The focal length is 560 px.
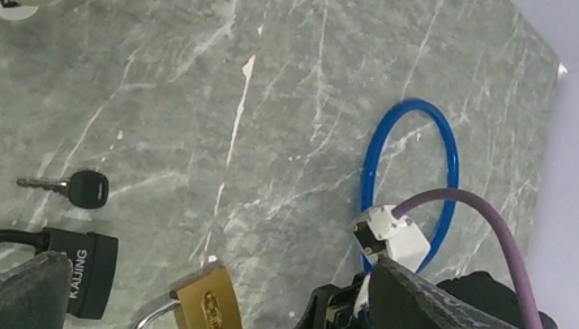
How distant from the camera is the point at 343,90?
1.887 ft

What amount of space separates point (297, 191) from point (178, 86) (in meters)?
0.158

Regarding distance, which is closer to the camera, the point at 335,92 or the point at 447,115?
the point at 335,92

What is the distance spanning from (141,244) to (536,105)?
0.700 meters

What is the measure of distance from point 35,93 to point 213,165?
0.501 feet

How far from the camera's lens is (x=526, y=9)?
2.777ft

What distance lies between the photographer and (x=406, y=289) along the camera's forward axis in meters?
0.116

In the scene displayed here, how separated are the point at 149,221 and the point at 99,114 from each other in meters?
0.088

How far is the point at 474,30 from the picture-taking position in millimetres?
756

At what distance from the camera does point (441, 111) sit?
0.703 meters

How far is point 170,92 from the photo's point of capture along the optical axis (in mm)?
432

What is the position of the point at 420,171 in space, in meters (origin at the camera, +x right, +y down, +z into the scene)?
(0.151, 0.010, 0.675)

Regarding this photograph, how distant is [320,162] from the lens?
553 millimetres

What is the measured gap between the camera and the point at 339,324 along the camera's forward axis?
15.43 inches

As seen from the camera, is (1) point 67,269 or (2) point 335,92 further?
(2) point 335,92

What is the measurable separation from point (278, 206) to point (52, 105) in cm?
22.3

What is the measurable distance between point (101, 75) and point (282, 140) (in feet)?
0.599

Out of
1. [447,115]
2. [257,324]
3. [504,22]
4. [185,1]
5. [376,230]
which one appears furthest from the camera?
[504,22]

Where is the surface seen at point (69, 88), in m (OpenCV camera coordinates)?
(-0.150, -0.052, 0.374)

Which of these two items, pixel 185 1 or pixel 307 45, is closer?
pixel 185 1

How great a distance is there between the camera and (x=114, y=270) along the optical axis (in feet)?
1.198

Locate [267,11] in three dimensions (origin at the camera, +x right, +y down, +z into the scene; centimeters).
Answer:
(-2.0, -13.4, 50.4)

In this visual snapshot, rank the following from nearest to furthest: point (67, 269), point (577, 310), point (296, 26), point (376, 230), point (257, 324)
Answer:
point (67, 269) < point (376, 230) < point (257, 324) < point (296, 26) < point (577, 310)
